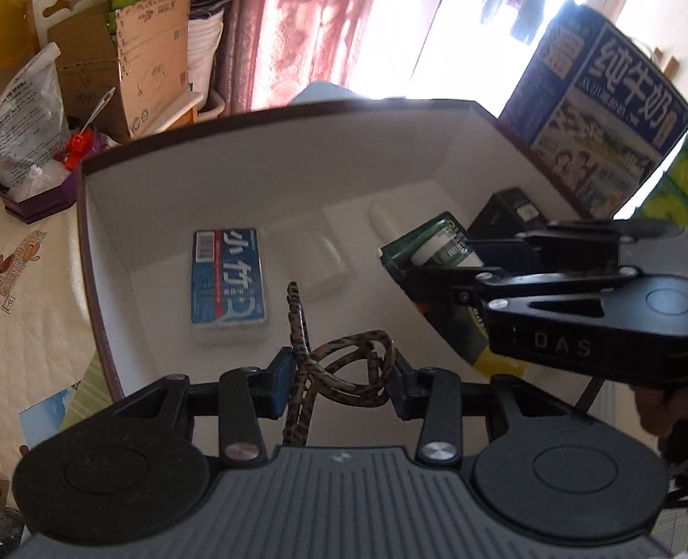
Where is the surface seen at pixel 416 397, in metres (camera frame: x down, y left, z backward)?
(0.036, -0.022, -0.098)

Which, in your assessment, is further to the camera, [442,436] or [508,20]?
[508,20]

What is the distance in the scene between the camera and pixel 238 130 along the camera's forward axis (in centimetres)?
18.7

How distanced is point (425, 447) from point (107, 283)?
0.159m

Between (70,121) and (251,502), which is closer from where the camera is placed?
(251,502)

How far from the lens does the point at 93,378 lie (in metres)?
0.184

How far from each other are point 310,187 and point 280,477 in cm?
24.9

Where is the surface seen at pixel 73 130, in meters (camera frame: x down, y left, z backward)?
(-0.384, 0.706, -0.598)

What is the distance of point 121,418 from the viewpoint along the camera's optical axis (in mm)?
62

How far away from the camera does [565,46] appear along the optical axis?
0.232m

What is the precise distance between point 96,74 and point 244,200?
78.1 cm

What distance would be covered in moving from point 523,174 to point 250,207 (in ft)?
0.816

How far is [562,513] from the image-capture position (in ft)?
0.122

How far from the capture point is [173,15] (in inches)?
26.42

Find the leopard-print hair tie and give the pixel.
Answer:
[344,369]

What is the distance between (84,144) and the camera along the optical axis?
56.7 cm

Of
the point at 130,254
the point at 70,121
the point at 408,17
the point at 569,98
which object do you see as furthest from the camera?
the point at 408,17

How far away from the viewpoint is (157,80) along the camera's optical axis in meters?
0.760

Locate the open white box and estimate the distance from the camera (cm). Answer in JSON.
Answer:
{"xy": [122, 203], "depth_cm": 17.4}
